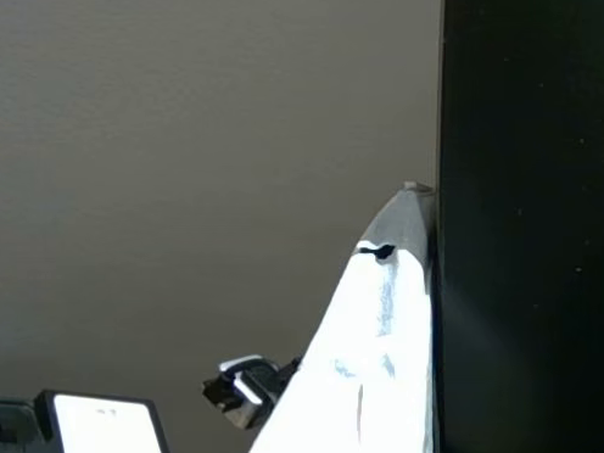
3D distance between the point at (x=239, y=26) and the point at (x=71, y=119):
0.15 m
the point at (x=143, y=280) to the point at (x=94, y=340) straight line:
0.07 m
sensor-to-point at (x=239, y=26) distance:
0.70 m
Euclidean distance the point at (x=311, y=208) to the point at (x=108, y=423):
0.29 m
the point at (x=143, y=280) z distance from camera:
0.80 m
